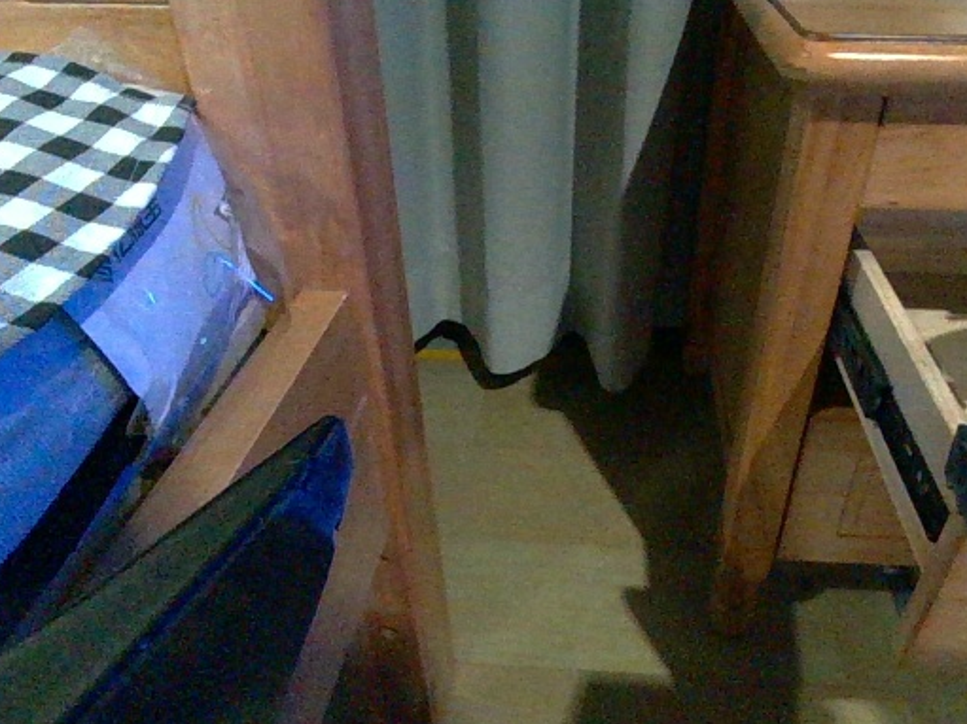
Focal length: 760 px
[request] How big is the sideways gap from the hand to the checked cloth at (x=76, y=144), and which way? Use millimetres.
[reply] About 182 millimetres left.
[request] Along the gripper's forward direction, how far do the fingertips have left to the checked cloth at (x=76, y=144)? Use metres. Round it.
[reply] It's 0.17 metres.
